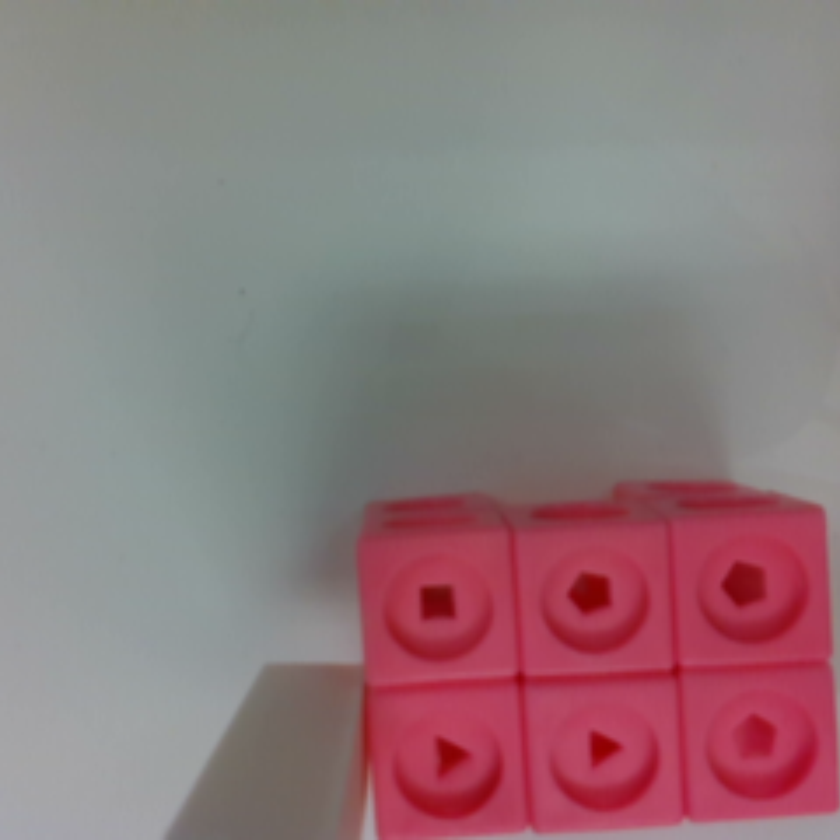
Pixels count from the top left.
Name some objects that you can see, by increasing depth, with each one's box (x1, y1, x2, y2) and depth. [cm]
- pink plastic cube: [357, 497, 518, 686], 13.4 cm
- pink plastic cube: [368, 679, 528, 840], 13.6 cm
- red block: [522, 676, 682, 833], 13.7 cm
- pink plastic cube: [504, 500, 676, 676], 13.7 cm
- pink plastic cube: [654, 494, 833, 668], 13.9 cm
- pink plastic cube: [682, 665, 840, 822], 13.9 cm
- pink plastic cube: [612, 480, 760, 500], 16.2 cm

